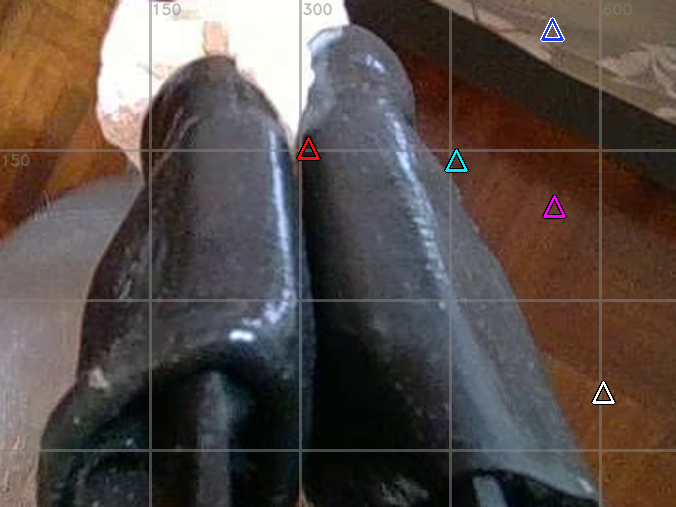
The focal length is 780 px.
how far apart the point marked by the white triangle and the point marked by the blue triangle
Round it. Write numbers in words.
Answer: forty-six centimetres
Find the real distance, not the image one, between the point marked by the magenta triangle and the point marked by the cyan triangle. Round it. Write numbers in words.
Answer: ten centimetres
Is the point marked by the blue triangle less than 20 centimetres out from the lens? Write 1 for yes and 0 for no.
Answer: 0
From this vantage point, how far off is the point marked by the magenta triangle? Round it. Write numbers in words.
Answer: seventy centimetres
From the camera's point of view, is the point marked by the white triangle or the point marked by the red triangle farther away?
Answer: the point marked by the white triangle
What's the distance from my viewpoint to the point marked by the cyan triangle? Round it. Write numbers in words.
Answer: sixty-eight centimetres
